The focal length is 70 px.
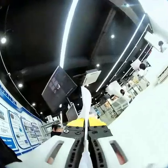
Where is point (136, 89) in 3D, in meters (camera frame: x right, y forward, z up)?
(3.008, 3.430, -0.301)

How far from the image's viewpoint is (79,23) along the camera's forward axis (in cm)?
167.8

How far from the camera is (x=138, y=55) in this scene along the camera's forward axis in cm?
469.4

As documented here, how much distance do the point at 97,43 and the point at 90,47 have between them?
1.022 feet

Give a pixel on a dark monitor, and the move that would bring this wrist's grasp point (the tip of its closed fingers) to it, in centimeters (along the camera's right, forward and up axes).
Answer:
(57, 88), offset (-35.3, 76.1, -0.2)

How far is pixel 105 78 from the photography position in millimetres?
5110

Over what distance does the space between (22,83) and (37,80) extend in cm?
63.1

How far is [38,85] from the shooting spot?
8.572ft

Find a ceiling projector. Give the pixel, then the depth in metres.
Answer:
[89, 76], 3.496 metres

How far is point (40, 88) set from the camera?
2.79m

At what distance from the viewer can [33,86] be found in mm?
2466

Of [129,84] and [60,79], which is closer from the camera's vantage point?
[60,79]

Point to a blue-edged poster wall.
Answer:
[3, 115]

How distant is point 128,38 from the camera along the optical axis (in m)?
2.95

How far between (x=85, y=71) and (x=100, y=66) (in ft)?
3.36

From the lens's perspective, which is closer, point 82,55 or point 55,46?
point 55,46

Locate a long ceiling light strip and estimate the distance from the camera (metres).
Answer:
(65, 33), 1.363 metres

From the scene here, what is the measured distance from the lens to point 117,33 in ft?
8.08

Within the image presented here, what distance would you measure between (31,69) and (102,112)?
4.86 meters

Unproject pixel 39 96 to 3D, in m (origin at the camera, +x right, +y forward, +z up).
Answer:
(-2.150, 3.078, -0.576)

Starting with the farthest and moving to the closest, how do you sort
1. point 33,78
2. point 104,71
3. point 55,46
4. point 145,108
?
point 104,71 → point 33,78 → point 55,46 → point 145,108
